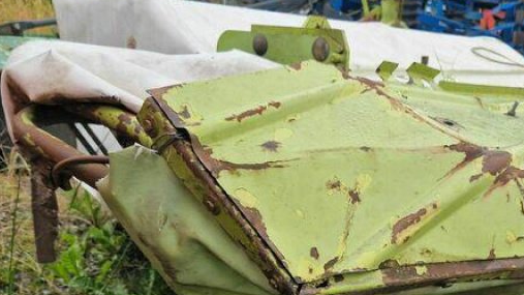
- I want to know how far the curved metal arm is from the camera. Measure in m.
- The camera is 1.61 m from the curved metal arm.
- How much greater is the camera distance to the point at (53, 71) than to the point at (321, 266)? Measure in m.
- by 0.36 m
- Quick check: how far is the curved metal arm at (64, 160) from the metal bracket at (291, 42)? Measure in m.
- About 0.87 m apart.
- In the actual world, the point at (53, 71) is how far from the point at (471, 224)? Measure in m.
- Looks like 0.90 m.
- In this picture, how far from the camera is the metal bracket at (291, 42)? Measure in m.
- 2.28 m or so.
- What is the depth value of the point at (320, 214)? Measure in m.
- I'd say 1.38 m.
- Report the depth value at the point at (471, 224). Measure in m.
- It's about 1.42 m away.
